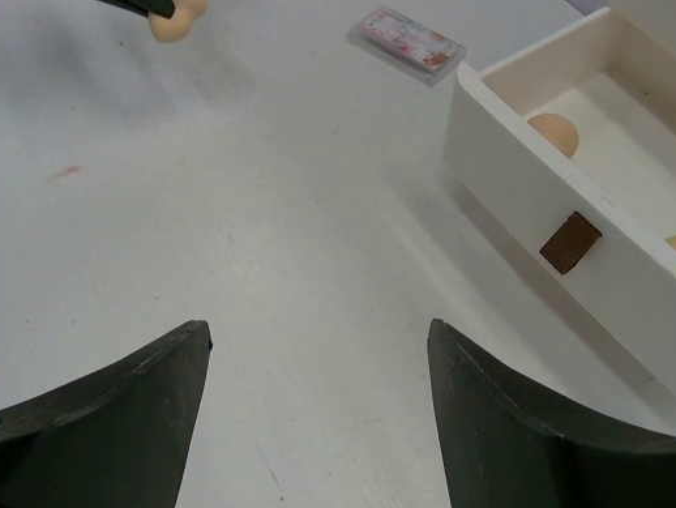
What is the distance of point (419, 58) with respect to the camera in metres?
0.551

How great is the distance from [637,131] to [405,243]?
194 millimetres

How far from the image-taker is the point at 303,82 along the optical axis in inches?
21.53

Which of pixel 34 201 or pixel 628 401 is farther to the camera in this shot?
pixel 34 201

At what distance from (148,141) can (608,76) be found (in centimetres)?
40.9

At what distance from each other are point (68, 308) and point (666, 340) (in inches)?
16.51

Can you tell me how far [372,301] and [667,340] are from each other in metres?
0.202

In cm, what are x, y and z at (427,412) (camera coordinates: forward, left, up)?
(36.1, -6.4, -11.3)

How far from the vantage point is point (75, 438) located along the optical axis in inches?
2.94

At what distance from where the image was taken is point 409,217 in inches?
17.84

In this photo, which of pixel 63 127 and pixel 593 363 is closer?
pixel 593 363

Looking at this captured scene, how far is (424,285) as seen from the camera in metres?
0.417

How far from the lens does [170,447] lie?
0.381 feet

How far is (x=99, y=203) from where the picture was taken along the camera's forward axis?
0.462 m

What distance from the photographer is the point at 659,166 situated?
1.220 feet

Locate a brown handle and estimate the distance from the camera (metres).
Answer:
(570, 242), 0.298 metres

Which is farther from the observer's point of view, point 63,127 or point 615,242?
point 63,127

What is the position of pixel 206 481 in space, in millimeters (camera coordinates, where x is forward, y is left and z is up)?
(336, 88, -153)
